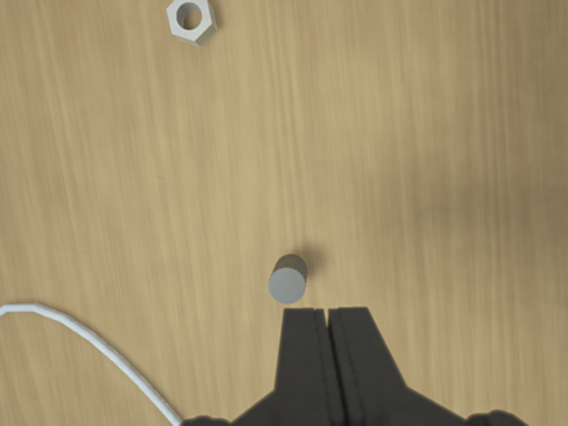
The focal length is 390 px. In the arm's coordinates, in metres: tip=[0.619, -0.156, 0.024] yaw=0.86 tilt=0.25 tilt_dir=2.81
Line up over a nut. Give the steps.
Nut: pixel (180, 14)
Going straight down, the gripper lands at: (321, 247)
Offset right in the image ~ -0.066 m
Offset up in the image ~ 0.112 m
Image right, in the arm's axes = (cos(yaw), sin(yaw)) = (cos(0.86), sin(0.86)) = (0.652, 0.758)
Image up, in the arm's axes = (-sin(yaw), cos(yaw)) = (-0.758, 0.652)
Move = offset right * image right + offset up * image up = -0.066 * (0.652, 0.758) + 0.112 * (-0.758, 0.652) = (-0.128, 0.023) m
New position = tip + move = (0.619, -0.156) + (-0.128, 0.023) = (0.491, -0.133) m
Length of the move = sqrt((-0.128)**2 + 0.023**2) = 0.130 m
Lined up to begin with (within 0.02 m)? 0.130 >= 0.02, so no
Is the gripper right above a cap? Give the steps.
Cap: pixel (288, 280)
Going straight down, the gripper lands at: (321, 247)
Offset right in the image ~ -0.015 m
Offset up in the image ~ -0.009 m
Image right, in the arm's axes = (cos(yaw), sin(yaw)) = (cos(0.86), sin(0.86)) = (0.652, 0.758)
Image up, in the arm's axes = (-sin(yaw), cos(yaw)) = (-0.758, 0.652)
Move = offset right * image right + offset up * image up = -0.015 * (0.652, 0.758) + (-0.009) * (-0.758, 0.652) = (-0.003, -0.017) m
New position = tip + move = (0.619, -0.156) + (-0.003, -0.017) = (0.616, -0.173) m
Length of the move = sqrt((-0.003)**2 + (-0.017)**2) = 0.017 m
Lined up (within 0.02 m)? 0.017 < 0.02, so yes
